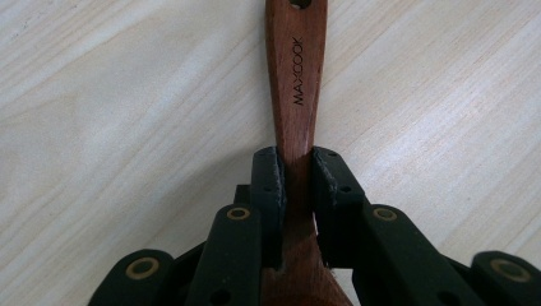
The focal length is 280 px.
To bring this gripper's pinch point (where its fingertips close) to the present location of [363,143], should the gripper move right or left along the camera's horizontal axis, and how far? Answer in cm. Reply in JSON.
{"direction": "right", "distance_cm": 2.9}

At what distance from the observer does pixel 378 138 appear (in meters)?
0.118

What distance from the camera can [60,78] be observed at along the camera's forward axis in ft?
0.359

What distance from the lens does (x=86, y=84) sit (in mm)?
110

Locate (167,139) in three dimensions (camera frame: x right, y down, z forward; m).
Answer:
(-0.042, -0.005, 0.112)

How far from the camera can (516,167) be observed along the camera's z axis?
0.400 ft

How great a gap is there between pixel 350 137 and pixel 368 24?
0.049 m

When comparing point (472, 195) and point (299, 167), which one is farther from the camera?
point (472, 195)

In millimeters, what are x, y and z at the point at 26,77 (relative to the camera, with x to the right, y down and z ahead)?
(-97, -30, 108)

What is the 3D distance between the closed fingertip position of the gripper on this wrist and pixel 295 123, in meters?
0.031

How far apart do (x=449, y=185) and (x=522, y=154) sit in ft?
0.121

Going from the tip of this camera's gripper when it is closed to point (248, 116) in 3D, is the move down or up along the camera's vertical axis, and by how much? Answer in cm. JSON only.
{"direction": "up", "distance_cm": 2.2}

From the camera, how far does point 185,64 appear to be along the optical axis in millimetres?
113

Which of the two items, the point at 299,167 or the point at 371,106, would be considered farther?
the point at 371,106

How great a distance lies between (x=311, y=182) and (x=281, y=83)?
0.033 metres

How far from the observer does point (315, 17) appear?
90 millimetres

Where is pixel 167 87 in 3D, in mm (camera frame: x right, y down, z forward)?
(-42, -27, 112)

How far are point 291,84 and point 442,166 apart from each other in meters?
0.080

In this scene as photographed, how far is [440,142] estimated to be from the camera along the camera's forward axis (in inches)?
4.72

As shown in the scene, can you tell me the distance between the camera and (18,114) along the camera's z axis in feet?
0.354

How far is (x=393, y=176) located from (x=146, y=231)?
105mm

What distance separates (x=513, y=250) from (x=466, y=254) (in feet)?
0.071

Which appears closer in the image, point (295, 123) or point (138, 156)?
point (295, 123)

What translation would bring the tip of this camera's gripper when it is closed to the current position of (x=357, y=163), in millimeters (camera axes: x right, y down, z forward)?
(27, -3, 3)

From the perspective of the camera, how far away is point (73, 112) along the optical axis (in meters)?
0.109
